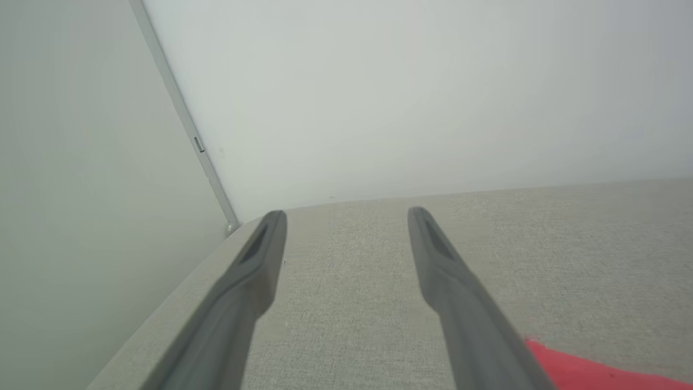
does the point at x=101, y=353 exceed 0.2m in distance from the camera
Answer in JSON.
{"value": true}
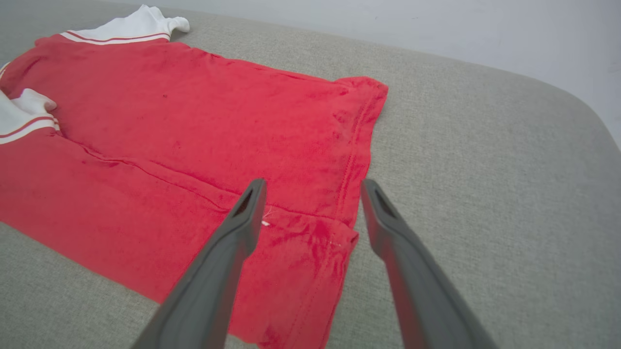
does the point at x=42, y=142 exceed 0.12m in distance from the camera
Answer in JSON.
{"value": true}
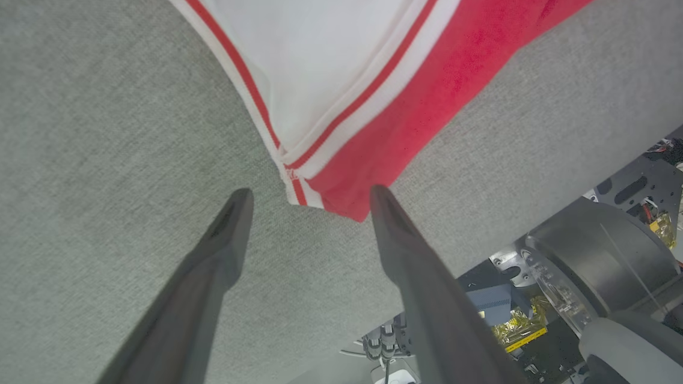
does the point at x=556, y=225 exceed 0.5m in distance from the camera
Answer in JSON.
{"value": false}
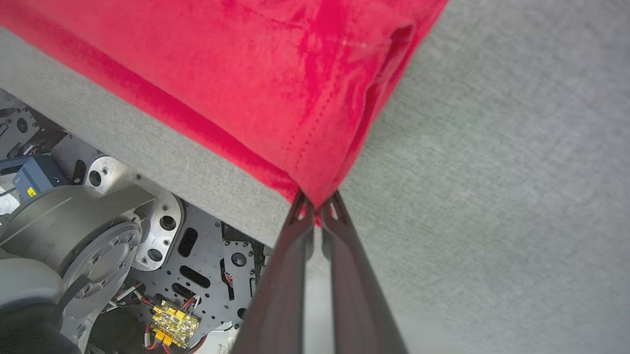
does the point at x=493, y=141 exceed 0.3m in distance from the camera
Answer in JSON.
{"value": false}
